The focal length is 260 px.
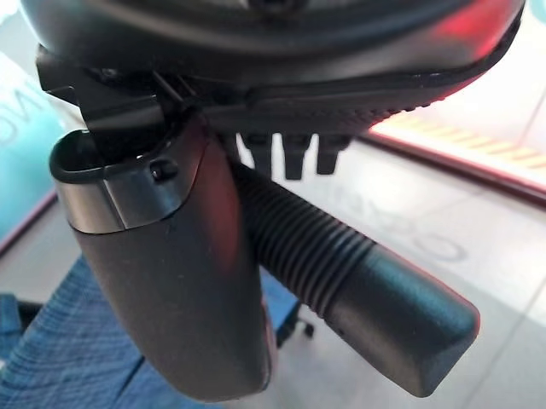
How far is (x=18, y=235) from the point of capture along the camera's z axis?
1110mm

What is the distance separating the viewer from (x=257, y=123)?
0.070 metres

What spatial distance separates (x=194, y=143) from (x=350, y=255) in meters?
0.048

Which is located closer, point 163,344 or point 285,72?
point 285,72

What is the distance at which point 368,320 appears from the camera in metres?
0.064

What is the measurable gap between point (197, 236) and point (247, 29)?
0.046 meters

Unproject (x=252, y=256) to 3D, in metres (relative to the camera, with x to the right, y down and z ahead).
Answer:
(-0.006, 0.014, 0.082)

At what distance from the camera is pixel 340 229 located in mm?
73

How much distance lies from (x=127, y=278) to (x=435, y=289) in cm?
7.8

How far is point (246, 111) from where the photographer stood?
63mm

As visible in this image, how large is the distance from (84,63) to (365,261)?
7.6 centimetres

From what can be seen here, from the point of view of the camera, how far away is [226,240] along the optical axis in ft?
0.236

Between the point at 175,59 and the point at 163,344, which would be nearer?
the point at 175,59

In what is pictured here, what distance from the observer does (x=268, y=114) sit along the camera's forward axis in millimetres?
65

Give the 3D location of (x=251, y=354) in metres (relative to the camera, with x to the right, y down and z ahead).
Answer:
(-0.007, 0.047, 0.086)

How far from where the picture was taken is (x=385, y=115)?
0.066 meters

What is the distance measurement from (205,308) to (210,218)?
0.028m

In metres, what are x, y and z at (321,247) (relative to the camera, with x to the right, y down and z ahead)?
(0.013, 0.009, 0.070)

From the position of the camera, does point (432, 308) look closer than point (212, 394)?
Yes

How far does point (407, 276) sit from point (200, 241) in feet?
0.178

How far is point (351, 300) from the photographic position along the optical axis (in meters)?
0.065
